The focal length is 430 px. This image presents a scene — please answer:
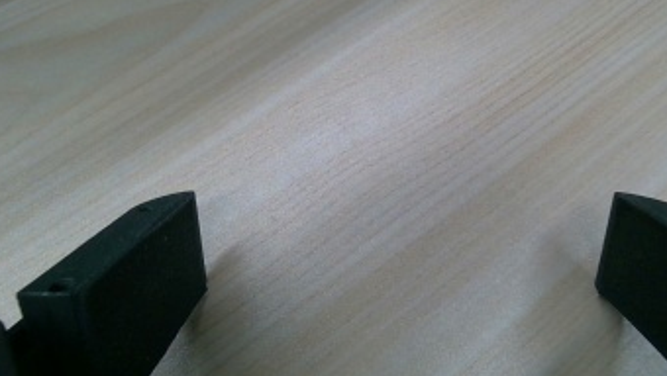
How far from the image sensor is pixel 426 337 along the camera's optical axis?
4.91 inches

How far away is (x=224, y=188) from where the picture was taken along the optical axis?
152 millimetres

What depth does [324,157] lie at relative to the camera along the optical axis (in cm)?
15.5

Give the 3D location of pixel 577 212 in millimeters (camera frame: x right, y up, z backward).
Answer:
(83, -8, -139)

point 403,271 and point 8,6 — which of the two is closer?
point 403,271

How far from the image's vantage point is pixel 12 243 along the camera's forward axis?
141 mm

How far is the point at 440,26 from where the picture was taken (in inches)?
7.11

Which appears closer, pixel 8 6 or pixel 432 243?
pixel 432 243

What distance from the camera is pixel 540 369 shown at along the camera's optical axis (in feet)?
0.388

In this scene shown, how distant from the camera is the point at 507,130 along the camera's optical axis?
0.156 meters

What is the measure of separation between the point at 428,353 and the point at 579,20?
0.514 ft

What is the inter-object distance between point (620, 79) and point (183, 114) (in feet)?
0.570

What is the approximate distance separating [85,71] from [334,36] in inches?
4.10

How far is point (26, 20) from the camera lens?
203mm

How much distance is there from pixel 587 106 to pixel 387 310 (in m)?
0.111

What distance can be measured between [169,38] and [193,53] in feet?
0.049

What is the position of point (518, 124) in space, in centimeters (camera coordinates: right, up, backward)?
(7.0, 2.4, -15.7)

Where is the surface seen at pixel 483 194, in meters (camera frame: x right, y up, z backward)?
(0.052, -0.002, -0.144)

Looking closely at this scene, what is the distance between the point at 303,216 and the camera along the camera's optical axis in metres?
0.145

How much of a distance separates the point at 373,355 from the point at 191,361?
5.0cm
